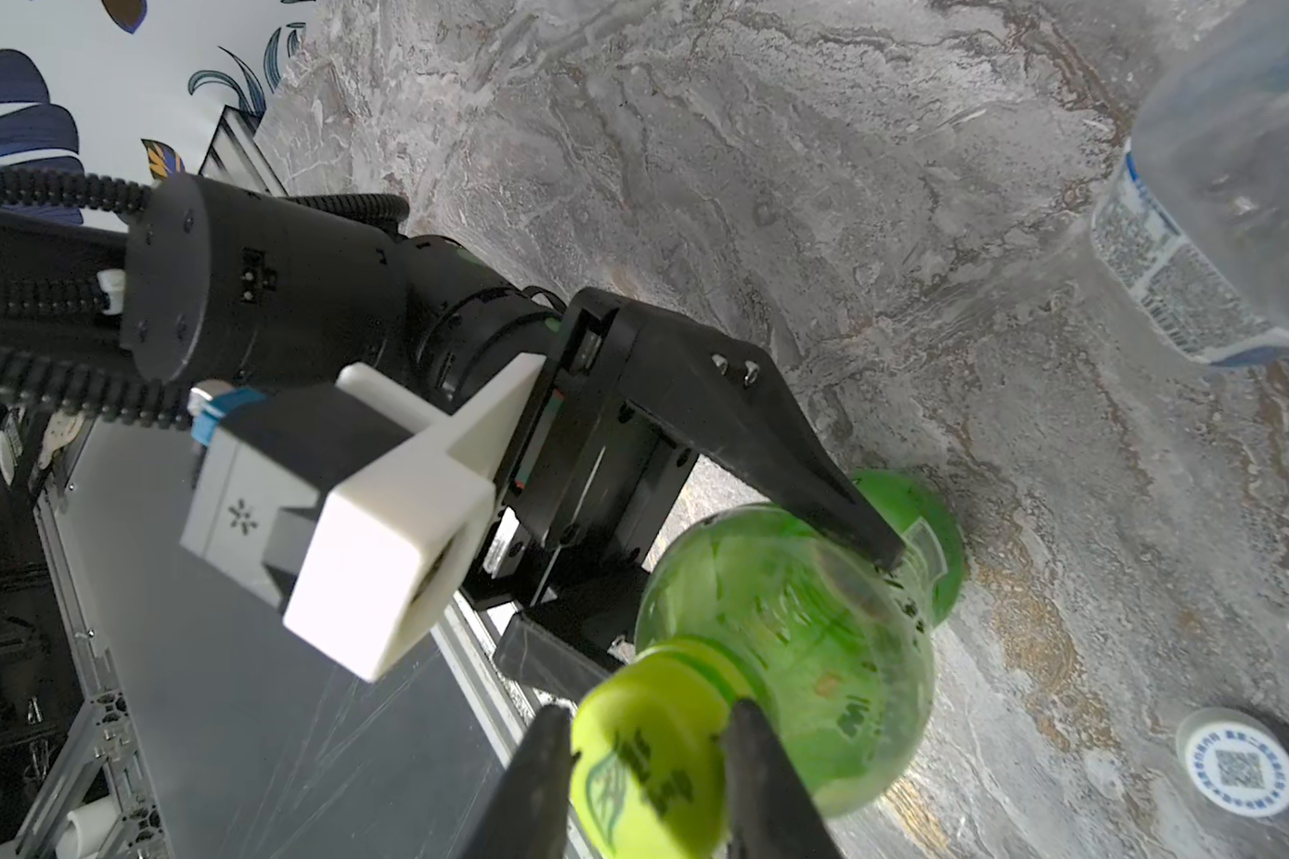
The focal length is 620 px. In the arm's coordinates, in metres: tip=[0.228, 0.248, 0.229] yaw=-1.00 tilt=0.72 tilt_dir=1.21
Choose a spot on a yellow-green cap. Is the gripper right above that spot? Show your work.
Yellow-green cap: at (650, 774)
Spot straight below the gripper: (654, 741)
Error right in the image ≈ 0.000 m
Error up in the image ≈ -0.004 m
Image right, in the arm's axes = (cos(yaw), sin(yaw)) = (cos(-1.00), sin(-1.00)) = (0.540, -0.841)
Image up, in the arm's axes = (-sin(yaw), cos(yaw)) = (0.841, 0.540)
Move = error right · image right + error up · image up = 0.000 · (0.540, -0.841) + (-0.004) · (0.841, 0.540) = (-0.003, -0.002) m
New position = tip + move = (0.228, 0.248) + (-0.003, -0.002) = (0.225, 0.246) m
Length of the move = √((-0.003)² + (-0.002)²) = 0.004 m
Lined up (within 0.02 m)? 0.004 < 0.02, so yes
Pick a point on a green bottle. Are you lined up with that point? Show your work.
Green bottle: at (773, 619)
Spot straight below the gripper: (654, 741)
Error right in the image ≈ 0.005 m
Error up in the image ≈ 0.008 m
Image right, in the arm's axes = (cos(yaw), sin(yaw)) = (cos(-1.00), sin(-1.00)) = (0.540, -0.841)
Image up, in the arm's axes = (-sin(yaw), cos(yaw)) = (0.841, 0.540)
Move = error right · image right + error up · image up = 0.005 · (0.540, -0.841) + 0.008 · (0.841, 0.540) = (0.009, 0.000) m
New position = tip + move = (0.228, 0.248) + (0.009, 0.000) = (0.237, 0.248) m
Length of the move = √(0.009² + 0.000²) = 0.009 m
Lined up (within 0.02 m)? 0.009 < 0.02, so yes
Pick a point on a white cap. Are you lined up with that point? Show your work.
White cap: at (1237, 762)
Spot straight below the gripper: (654, 741)
Error right in the image ≈ 0.121 m
Error up in the image ≈ -0.058 m
Image right, in the arm's axes = (cos(yaw), sin(yaw)) = (cos(-1.00), sin(-1.00)) = (0.540, -0.841)
Image up, in the arm's axes = (-sin(yaw), cos(yaw)) = (0.841, 0.540)
Move = error right · image right + error up · image up = 0.121 · (0.540, -0.841) + (-0.058) · (0.841, 0.540) = (0.017, -0.133) m
New position = tip + move = (0.228, 0.248) + (0.017, -0.133) = (0.245, 0.115) m
Length of the move = √(0.017² + (-0.133)²) = 0.134 m
Lined up (within 0.02 m)? 0.134 ≥ 0.02, so no
